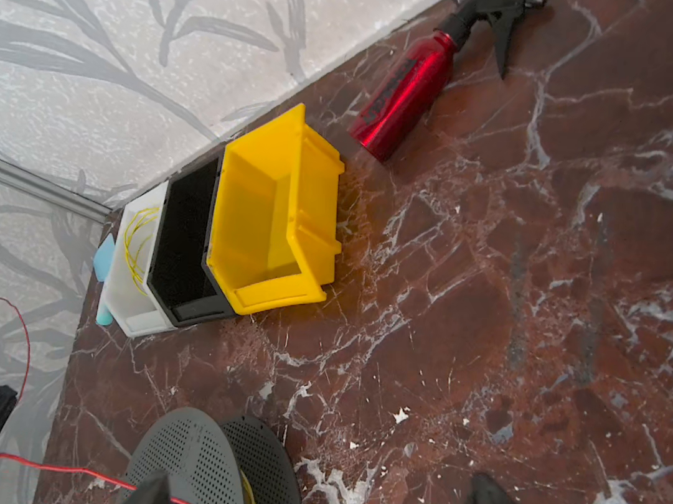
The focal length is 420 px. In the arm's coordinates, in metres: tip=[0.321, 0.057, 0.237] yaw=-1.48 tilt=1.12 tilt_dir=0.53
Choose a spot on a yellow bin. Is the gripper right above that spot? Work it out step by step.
Yellow bin: pixel (271, 244)
Where the gripper would land: (564, 484)
Gap right in the image ≈ -0.251 m
Gap up in the image ≈ 0.238 m
Image right, in the arm's axes = (cos(yaw), sin(yaw)) = (cos(-1.48), sin(-1.48)) = (0.091, -0.996)
Image up, in the arm's axes = (-sin(yaw), cos(yaw)) = (0.996, 0.091)
Move = gap right × image right + gap up × image up = -0.251 × (0.091, -0.996) + 0.238 × (0.996, 0.091) = (0.214, 0.272) m
Goal = tip + move = (0.321, 0.057) + (0.214, 0.272) = (0.535, 0.329) m
Distance to move = √(0.214² + 0.272²) = 0.346 m
Lined up (within 0.02 m)? 0.346 ≥ 0.02, so no
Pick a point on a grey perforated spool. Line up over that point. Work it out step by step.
Grey perforated spool: pixel (259, 450)
Where the gripper would land: (564, 484)
Gap right in the image ≈ -0.261 m
Gap up in the image ≈ 0.030 m
Image right, in the arm's axes = (cos(yaw), sin(yaw)) = (cos(-1.48), sin(-1.48)) = (0.091, -0.996)
Image up, in the arm's axes = (-sin(yaw), cos(yaw)) = (0.996, 0.091)
Move = gap right × image right + gap up × image up = -0.261 × (0.091, -0.996) + 0.030 × (0.996, 0.091) = (0.006, 0.263) m
Goal = tip + move = (0.321, 0.057) + (0.006, 0.263) = (0.327, 0.320) m
Distance to move = √(0.006² + 0.263²) = 0.263 m
Lined up to begin with (within 0.02 m)? 0.263 ≥ 0.02, so no
